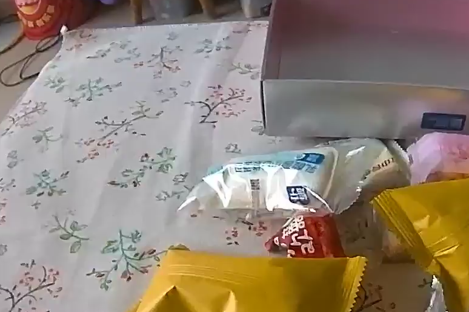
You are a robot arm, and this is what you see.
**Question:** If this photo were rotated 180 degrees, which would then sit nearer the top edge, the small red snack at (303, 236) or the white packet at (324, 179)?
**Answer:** the small red snack

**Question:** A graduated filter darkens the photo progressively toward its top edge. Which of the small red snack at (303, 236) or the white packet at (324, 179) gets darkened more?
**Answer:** the white packet

